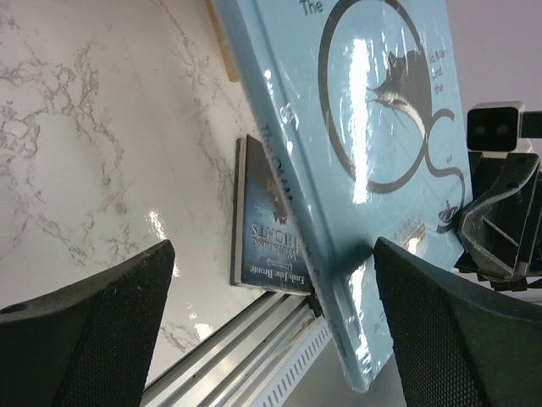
- Depth estimate for the spot at pixel (29, 237), please. In metres, please. Number only.
= 0.269
- Which one is deeper in the image, the spot at pixel (369, 36) or the spot at pixel (276, 92)?
= spot at pixel (369, 36)
- At what distance from the camera does the spot at pixel (319, 309) appear? In metres, please. Number only.
= 0.547
- ok so the spot at pixel (483, 322) and the spot at pixel (147, 352), which one is further away from the camera in this shot
= spot at pixel (147, 352)
- In this picture, how far from the camera is the spot at pixel (144, 125)? In metres, please. Number only.
= 0.380
- Tell me the distance between the spot at pixel (144, 125) and the spot at pixel (147, 352). In metres, please. Number only.
= 0.315
- Distance from the spot at pixel (319, 309) to the spot at pixel (29, 237)? In metres, please. Number only.
= 0.417
